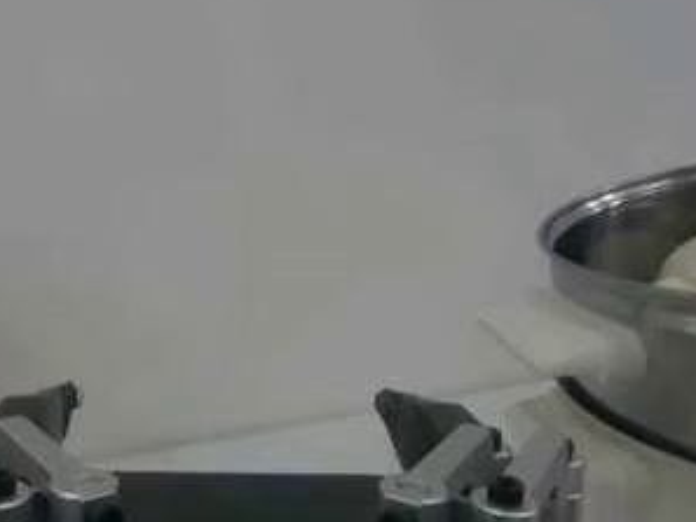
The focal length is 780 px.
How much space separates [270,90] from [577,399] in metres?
0.40

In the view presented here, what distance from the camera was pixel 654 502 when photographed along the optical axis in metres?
0.38

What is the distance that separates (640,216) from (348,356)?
299mm

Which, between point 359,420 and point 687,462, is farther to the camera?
point 359,420

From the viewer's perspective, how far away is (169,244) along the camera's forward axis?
2.277 ft

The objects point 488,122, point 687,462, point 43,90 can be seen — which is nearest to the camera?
point 687,462

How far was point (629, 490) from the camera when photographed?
37.3 cm

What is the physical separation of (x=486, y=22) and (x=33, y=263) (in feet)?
1.51

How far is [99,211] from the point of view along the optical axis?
68.2 cm

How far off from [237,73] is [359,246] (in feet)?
0.62

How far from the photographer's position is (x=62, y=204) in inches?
26.66

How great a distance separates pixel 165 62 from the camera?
2.186ft

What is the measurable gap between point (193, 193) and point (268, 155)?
0.08 m

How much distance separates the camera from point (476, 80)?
702mm

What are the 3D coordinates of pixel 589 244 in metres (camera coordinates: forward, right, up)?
(0.500, 0.141, 0.011)

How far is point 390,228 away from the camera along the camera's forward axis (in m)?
0.71

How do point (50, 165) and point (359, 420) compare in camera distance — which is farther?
point (359, 420)

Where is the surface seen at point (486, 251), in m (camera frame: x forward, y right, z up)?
(0.728, 0.118, 0.009)

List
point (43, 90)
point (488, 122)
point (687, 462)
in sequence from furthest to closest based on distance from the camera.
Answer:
point (488, 122), point (43, 90), point (687, 462)

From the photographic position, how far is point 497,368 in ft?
2.44

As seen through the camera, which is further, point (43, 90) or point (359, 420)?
point (359, 420)

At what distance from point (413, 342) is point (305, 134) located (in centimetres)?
21.3

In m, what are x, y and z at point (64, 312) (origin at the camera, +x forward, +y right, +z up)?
(0.694, -0.265, -0.049)
